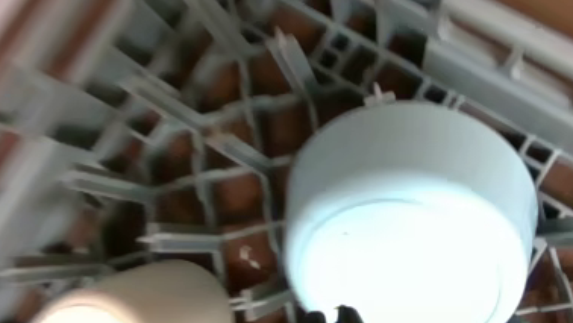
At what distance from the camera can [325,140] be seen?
0.701ft

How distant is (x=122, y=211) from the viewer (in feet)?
1.050

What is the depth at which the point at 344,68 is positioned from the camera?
305mm

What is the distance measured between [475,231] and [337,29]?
16.8cm

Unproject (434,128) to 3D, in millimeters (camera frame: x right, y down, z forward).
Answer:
(61, -14, 198)

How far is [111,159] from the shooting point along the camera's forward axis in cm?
32.8

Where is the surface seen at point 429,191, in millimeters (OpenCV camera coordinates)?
(54, 11, 180)

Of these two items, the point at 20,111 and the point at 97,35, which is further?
the point at 97,35

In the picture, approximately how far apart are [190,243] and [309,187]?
0.086 metres

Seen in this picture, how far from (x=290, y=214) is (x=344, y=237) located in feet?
0.097

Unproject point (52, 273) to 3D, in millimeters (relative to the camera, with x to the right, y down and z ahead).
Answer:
(-123, 59, 267)

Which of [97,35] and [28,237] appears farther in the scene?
[28,237]

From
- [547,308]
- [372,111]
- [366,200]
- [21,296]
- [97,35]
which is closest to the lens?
[366,200]

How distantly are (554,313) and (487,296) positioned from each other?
0.334 feet

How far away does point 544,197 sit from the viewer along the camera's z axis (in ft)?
0.859

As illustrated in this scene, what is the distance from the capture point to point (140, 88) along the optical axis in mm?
247

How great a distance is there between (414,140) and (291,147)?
12.4cm

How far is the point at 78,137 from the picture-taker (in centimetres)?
31.0

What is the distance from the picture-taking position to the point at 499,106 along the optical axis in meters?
0.263

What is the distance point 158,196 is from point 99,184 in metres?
0.057

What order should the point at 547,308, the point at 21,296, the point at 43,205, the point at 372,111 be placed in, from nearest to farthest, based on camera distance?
the point at 372,111 < the point at 547,308 < the point at 43,205 < the point at 21,296

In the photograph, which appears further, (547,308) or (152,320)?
(547,308)

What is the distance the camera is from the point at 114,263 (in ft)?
1.014
